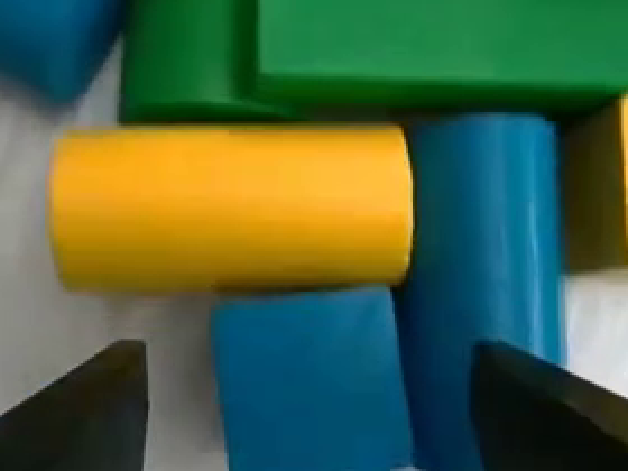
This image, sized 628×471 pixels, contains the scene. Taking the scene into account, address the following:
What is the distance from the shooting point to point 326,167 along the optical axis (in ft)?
0.401

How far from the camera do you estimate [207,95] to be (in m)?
0.128

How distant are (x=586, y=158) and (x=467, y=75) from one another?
0.097ft

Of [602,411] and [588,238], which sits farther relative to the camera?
[588,238]

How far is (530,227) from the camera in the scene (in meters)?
0.126

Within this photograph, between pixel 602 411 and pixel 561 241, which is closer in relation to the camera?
pixel 602 411

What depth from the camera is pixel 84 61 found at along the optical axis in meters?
0.131

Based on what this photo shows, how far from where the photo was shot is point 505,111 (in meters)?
0.133

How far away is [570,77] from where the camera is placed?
0.412ft

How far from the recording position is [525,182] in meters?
0.126

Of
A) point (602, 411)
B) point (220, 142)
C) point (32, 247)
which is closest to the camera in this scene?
point (602, 411)

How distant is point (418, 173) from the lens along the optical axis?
12.9 centimetres

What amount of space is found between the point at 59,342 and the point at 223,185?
52 millimetres

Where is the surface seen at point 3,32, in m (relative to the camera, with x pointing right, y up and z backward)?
(-0.054, 0.036, -0.123)

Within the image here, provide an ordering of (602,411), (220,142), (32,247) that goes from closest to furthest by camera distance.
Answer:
(602,411) → (220,142) → (32,247)

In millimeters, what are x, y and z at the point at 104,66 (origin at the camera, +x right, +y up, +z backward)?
(-44, 35, -148)

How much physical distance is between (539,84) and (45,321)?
102 millimetres

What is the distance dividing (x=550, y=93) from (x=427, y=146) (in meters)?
0.022

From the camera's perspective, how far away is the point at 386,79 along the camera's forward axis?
0.400 ft

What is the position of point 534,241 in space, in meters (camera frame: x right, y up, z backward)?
(0.037, -0.001, -0.126)

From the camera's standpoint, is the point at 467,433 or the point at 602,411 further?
the point at 467,433

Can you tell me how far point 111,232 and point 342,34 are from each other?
0.164ft
